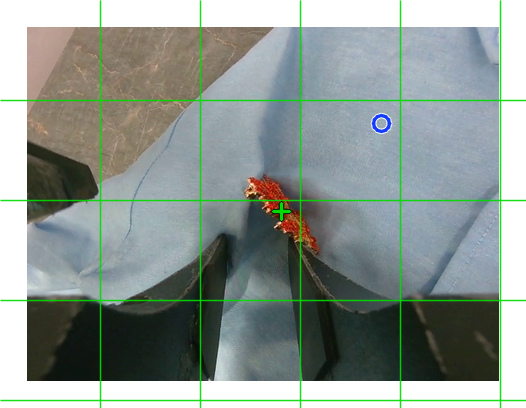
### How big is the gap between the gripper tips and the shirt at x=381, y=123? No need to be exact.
around 8 centimeters

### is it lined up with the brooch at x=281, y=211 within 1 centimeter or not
no

